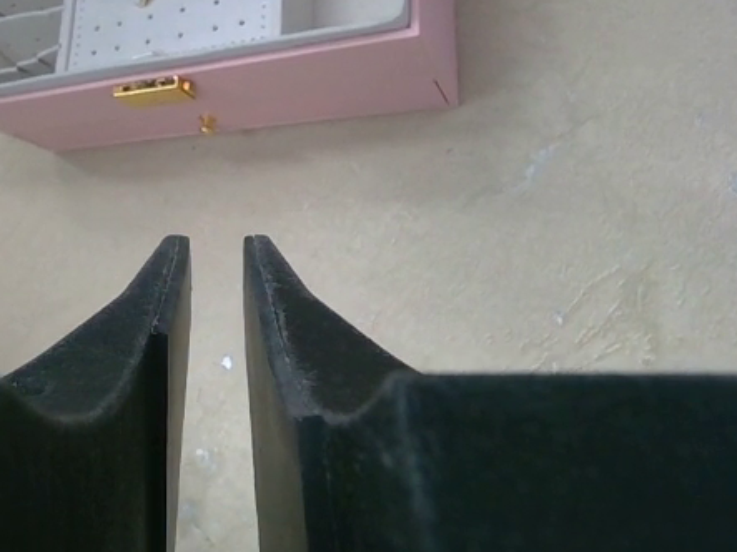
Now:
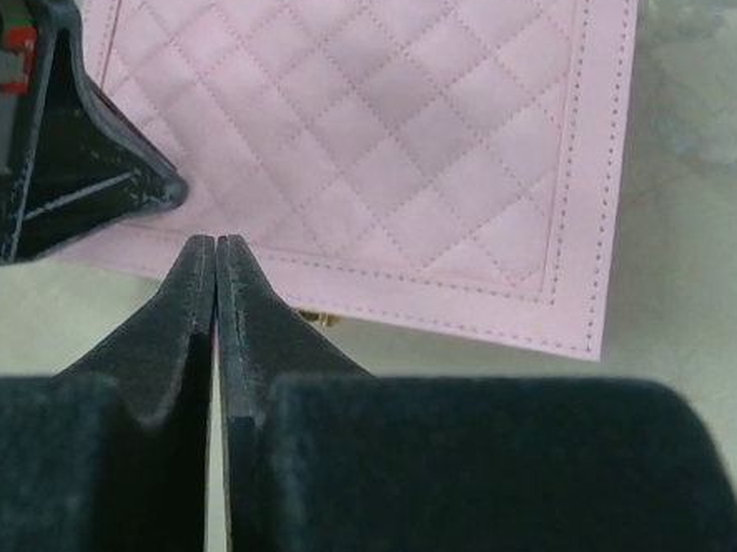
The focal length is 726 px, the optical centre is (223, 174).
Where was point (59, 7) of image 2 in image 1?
moved
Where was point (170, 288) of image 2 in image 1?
on the gripper
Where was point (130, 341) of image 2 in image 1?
on the gripper
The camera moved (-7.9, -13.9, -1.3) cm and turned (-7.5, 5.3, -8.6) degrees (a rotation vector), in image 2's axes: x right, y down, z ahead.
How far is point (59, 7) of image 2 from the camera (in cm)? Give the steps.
In image 1: it moved, so can't triangulate
Depth by eye ~ 18.8 cm
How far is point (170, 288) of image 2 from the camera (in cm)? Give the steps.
In image 1: it moves with the camera, so can't triangulate
Depth by eye ~ 11.0 cm
